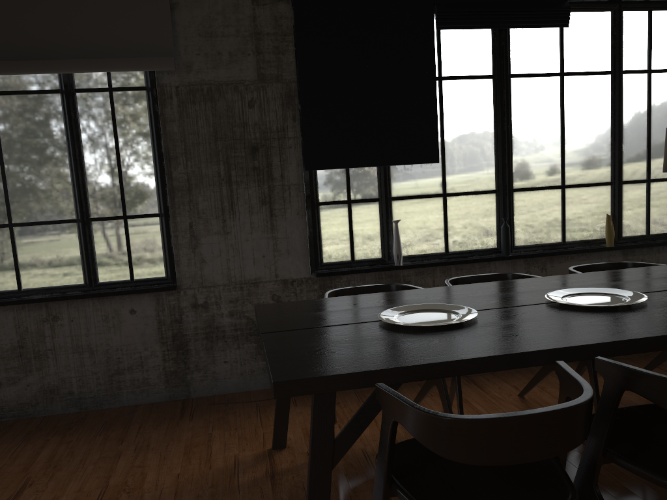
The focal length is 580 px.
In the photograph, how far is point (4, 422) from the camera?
4.74 m

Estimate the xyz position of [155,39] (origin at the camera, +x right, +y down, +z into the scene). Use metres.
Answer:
(-1.41, -1.81, 4.56)

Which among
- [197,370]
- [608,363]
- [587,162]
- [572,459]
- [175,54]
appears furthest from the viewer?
[587,162]

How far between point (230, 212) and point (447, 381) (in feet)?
7.75

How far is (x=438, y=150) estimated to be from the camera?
5153 mm

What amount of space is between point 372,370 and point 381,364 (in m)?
0.07

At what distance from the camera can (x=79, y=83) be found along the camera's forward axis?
464 cm

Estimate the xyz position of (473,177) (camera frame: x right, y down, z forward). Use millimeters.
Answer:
(1290, -842, 5329)

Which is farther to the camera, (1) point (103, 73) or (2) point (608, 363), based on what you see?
(1) point (103, 73)

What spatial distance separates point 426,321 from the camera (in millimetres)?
3007

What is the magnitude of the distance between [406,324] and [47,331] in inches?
129

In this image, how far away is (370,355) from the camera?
249cm

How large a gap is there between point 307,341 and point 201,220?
2.40 meters

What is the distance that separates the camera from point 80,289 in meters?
4.81

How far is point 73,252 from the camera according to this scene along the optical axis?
15.7ft

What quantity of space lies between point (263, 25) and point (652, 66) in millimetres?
3699

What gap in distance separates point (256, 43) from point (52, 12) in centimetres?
156

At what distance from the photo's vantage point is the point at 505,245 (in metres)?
5.32

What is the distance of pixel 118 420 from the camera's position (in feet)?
15.1

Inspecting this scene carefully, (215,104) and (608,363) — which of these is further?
(215,104)

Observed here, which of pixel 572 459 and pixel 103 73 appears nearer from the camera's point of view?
pixel 572 459

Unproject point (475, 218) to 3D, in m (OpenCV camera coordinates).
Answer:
(1.32, -0.47, 5.38)

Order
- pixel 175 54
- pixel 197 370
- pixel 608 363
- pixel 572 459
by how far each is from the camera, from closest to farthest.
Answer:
pixel 608 363 < pixel 572 459 < pixel 175 54 < pixel 197 370
